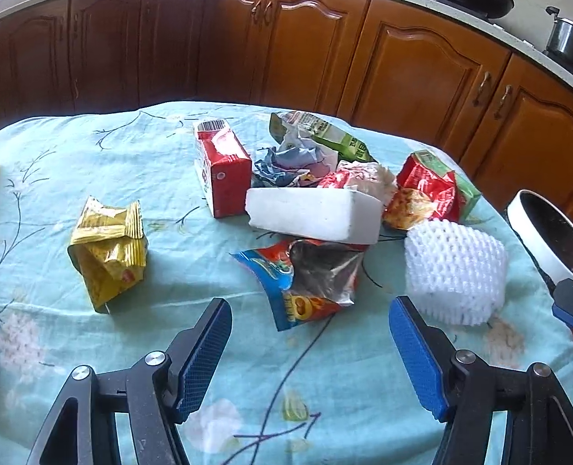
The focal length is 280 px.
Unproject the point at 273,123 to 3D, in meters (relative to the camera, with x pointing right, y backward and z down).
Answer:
(-0.015, -0.279, -0.113)

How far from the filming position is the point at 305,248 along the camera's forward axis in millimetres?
175

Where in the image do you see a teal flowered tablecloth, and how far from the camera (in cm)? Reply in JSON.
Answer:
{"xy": [308, 419], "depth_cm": 12.7}

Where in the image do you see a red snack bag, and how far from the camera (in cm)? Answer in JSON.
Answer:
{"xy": [427, 194], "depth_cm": 23.2}

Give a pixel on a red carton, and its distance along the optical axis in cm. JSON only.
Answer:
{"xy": [223, 167], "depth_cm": 19.2}

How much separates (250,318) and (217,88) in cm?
141.0

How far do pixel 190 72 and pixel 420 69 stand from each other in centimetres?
118.3

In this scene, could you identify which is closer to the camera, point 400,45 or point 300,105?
point 400,45

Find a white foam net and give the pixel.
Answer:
(454, 272)

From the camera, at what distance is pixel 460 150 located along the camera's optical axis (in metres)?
0.71

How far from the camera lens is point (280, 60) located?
0.98 meters

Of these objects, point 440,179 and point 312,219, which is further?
point 440,179

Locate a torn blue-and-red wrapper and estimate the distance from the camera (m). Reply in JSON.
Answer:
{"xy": [308, 281], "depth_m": 0.172}

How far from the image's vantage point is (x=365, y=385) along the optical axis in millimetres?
144

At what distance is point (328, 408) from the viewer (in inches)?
5.22

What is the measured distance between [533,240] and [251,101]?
1.21 metres

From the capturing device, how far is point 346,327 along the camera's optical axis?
0.560ft

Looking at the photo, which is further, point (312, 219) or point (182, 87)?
point (182, 87)

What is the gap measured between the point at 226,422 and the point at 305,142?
218 millimetres

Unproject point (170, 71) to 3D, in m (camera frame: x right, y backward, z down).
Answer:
(-0.623, -1.204, -0.827)

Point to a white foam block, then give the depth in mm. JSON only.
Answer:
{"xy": [312, 213], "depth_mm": 157}

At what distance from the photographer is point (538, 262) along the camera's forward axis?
24.4cm

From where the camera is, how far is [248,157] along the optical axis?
0.20m
